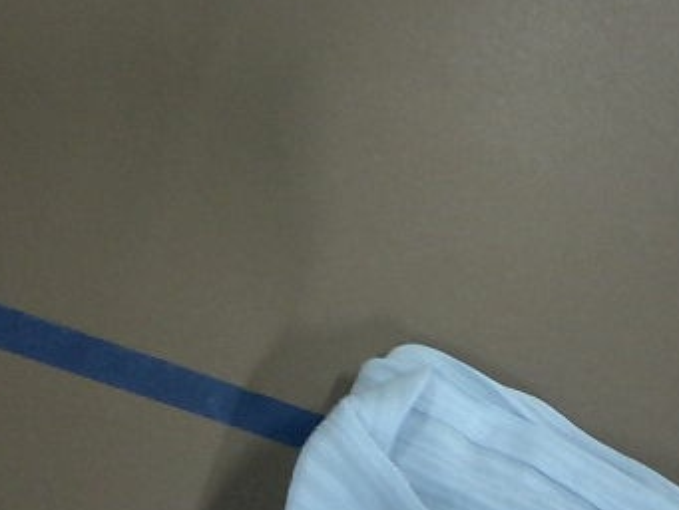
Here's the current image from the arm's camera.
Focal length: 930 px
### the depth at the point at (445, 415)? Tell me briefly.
Estimated at 247 millimetres.

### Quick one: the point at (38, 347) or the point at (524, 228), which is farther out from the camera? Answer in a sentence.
It would be the point at (524, 228).

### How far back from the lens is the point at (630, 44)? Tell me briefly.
Estimated at 282 millimetres.

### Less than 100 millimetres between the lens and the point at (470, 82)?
Nope

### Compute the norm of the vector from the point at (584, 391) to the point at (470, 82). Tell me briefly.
94 millimetres or so.

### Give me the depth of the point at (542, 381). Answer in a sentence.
It's roughly 265 millimetres from the lens.

